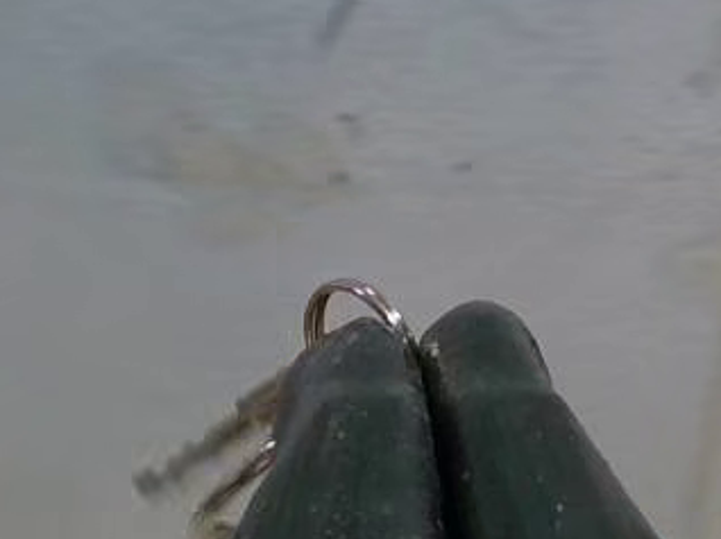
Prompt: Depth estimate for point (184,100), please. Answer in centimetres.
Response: Around 40.3cm

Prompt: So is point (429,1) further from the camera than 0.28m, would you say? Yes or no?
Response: Yes

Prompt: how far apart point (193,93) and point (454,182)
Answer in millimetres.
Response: Around 119mm

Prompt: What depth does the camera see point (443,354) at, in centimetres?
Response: Around 8.8cm

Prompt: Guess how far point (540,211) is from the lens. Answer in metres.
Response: Around 0.389m

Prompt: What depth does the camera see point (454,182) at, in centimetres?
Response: Around 39.3cm

